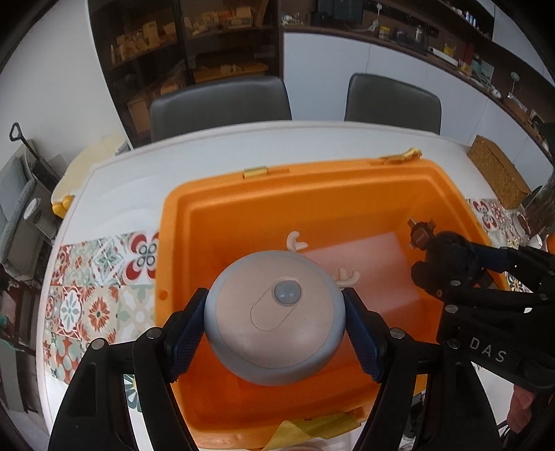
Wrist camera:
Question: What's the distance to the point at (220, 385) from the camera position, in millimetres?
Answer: 138 mm

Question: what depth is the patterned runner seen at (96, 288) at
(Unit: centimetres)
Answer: 25.9 cm

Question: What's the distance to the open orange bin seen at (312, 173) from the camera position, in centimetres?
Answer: 17.4 cm

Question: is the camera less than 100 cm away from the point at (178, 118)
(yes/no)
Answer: yes

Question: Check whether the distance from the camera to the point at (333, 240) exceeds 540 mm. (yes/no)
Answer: no

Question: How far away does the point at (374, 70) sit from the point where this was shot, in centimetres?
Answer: 69.6 cm

